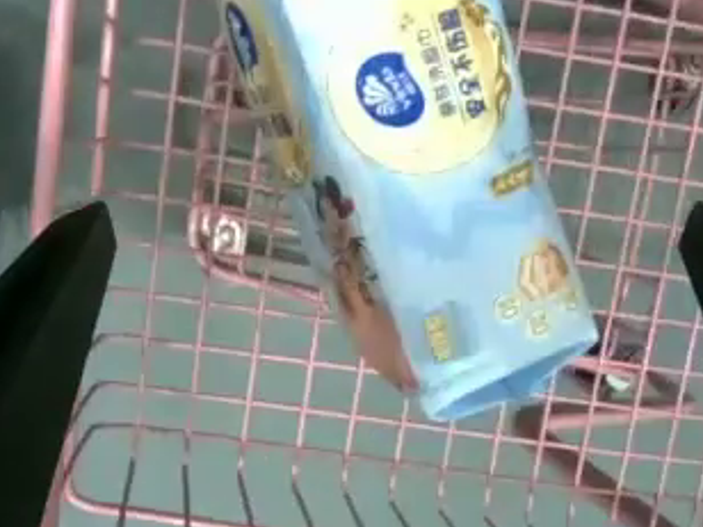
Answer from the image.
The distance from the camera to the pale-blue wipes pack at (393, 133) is 229 millimeters.
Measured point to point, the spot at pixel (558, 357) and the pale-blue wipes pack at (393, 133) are 93 millimeters apart.
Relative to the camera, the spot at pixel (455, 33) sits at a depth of 230 millimeters.
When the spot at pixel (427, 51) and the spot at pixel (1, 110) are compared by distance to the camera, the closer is the spot at pixel (427, 51).
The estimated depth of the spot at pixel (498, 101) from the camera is 233 millimeters.
